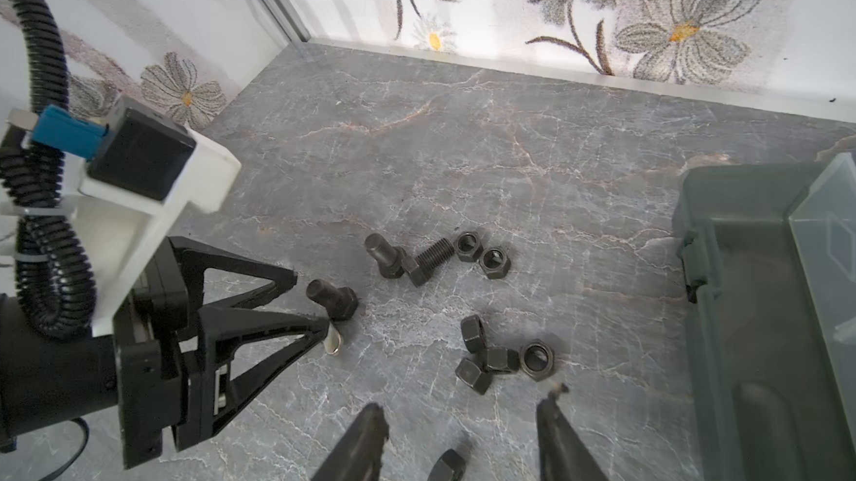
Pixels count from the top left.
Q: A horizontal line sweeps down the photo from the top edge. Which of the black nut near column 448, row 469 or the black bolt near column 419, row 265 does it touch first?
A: the black bolt
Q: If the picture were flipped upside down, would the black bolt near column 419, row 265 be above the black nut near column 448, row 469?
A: no
